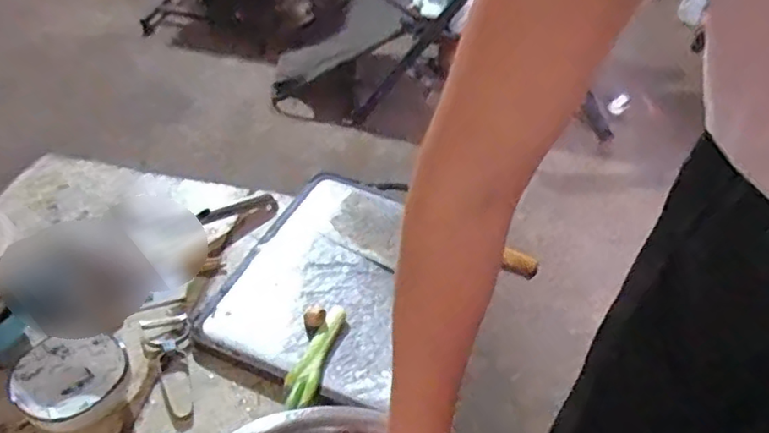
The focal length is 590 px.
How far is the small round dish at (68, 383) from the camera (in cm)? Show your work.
Edges: (7, 383), (129, 383)
Real span: about 12.7 cm
Span in pixels = 129 - 7 = 122 px
Depth = focal length * real span / span in pixels = 590 * 12.7 / 122 = 61.4 cm
